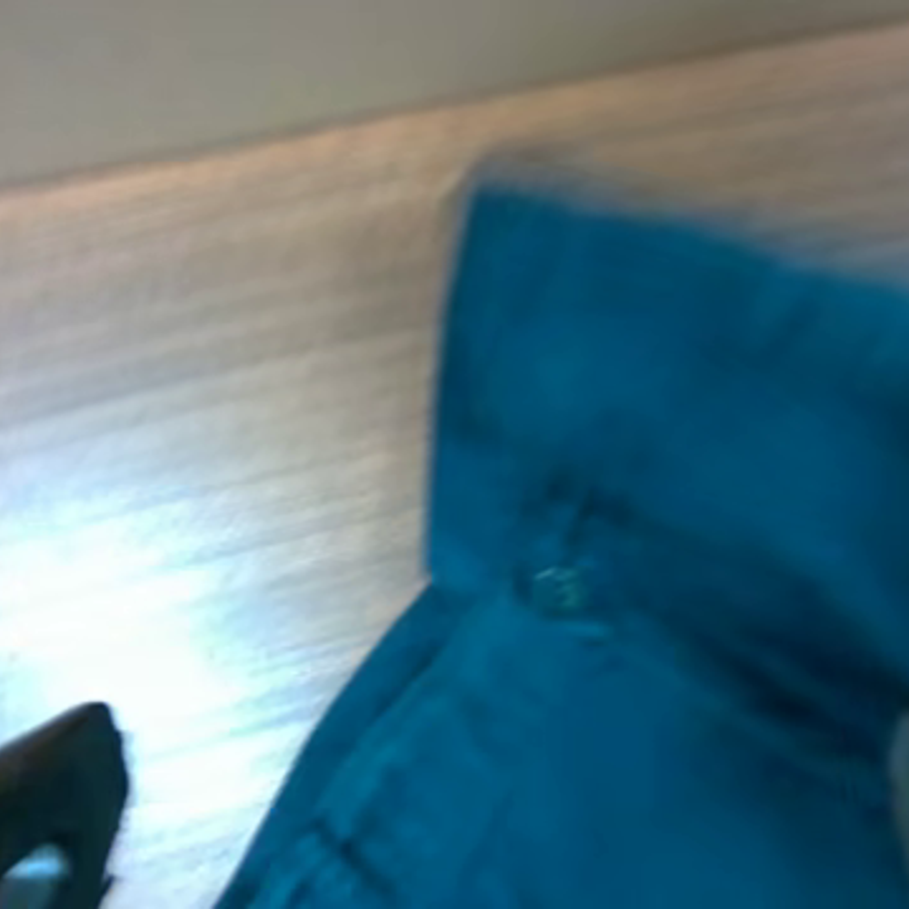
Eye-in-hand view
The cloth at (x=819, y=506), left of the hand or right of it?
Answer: right
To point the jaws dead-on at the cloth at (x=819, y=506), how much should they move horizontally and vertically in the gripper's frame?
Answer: right: 115 mm and down: 79 mm
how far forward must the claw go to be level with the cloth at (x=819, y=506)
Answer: 197 mm
